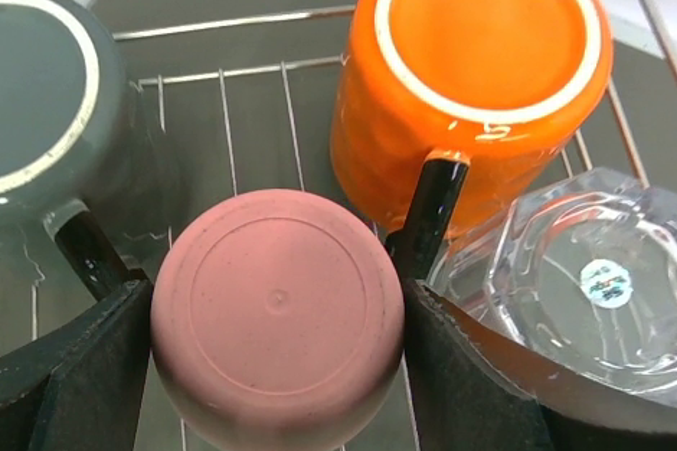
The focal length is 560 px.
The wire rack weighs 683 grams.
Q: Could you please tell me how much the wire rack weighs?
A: 683 grams
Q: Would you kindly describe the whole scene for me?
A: A pink, round-based cup sits upside down between two black gripper fingers. Behind it, an orange mug and a grey-green mug are also upside down on a metal wire rack. A clear faceted container with a small round sticker is on the right.
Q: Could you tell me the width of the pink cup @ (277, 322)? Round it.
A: Approx. 6 centimeters
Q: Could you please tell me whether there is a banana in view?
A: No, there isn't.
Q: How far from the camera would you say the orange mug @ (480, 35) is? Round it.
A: Approx. 18 centimeters
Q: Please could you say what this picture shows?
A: The picture shows a close view of a gripper around an upturned pink cup, with other upturned drinkware on a wire rack.
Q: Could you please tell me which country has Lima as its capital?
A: Peru
